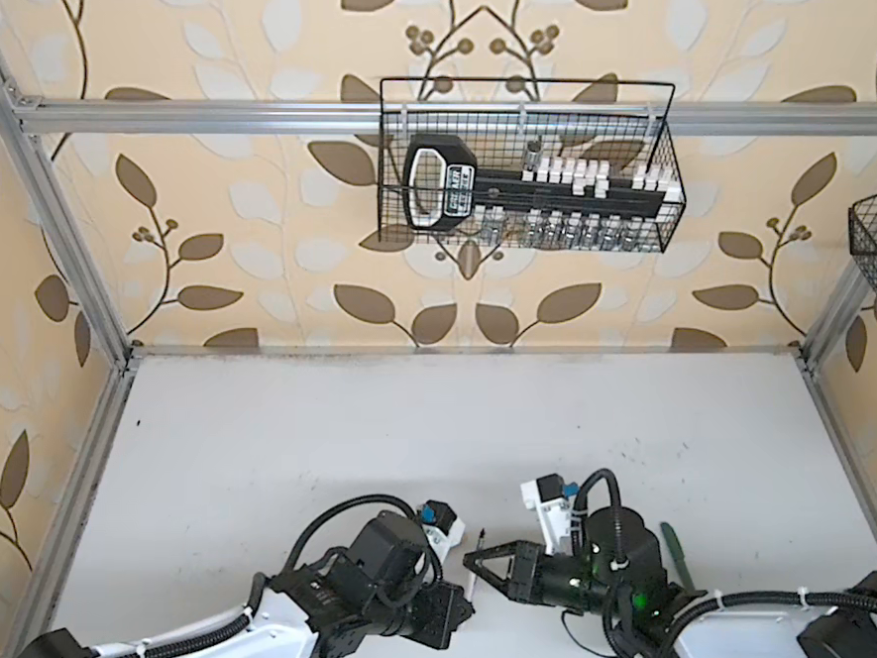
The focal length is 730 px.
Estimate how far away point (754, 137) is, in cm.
96.1
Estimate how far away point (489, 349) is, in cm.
125.4
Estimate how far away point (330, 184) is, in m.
1.016
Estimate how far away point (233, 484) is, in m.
1.065
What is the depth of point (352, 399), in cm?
120.5
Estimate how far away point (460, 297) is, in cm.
117.5
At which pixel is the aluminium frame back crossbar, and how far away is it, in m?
(22, 114), 0.923 m
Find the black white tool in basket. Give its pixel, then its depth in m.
(443, 183), 0.847 m
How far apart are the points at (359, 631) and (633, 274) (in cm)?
75.1
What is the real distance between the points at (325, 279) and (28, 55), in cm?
47.6
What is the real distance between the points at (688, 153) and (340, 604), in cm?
76.5
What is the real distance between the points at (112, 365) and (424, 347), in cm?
54.0
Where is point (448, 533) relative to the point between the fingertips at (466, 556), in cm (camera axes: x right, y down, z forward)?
-2.4, -3.9, -8.0
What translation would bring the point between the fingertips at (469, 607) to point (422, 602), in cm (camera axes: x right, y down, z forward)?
-5.4, -3.1, -10.0
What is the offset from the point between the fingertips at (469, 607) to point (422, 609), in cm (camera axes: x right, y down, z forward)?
-5.4, -2.4, -10.4
